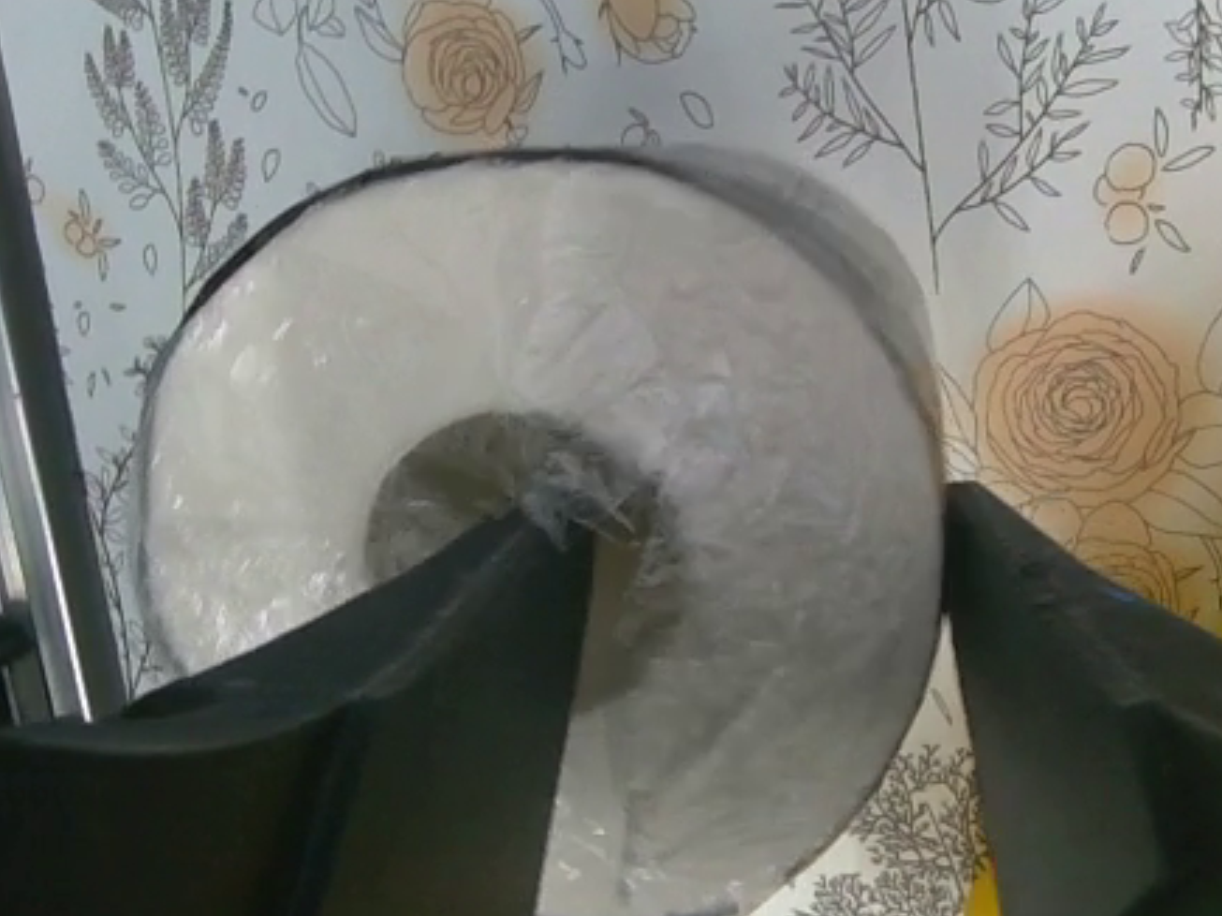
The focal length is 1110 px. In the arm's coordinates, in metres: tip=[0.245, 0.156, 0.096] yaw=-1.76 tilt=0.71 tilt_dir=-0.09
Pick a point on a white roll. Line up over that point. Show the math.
White roll: pixel (686, 335)
Spot straight below the gripper: (762, 506)
Offset right in the picture ≈ -0.006 m
Offset up in the picture ≈ 0.026 m
Picture right, in the arm's axes = (cos(yaw), sin(yaw)) = (cos(-1.76), sin(-1.76)) = (-0.188, -0.982)
Picture up, in the arm's axes = (-sin(yaw), cos(yaw)) = (0.982, -0.188)
Move = offset right × picture right + offset up × picture up = -0.006 × (-0.188, -0.982) + 0.026 × (0.982, -0.188) = (0.027, 0.001) m
Target = tip + move = (0.245, 0.156) + (0.027, 0.001) = (0.272, 0.157) m
Distance to move = √(0.027² + 0.001²) = 0.027 m
Lined up already (within 0.02 m)? 0.027 ≥ 0.02, so no
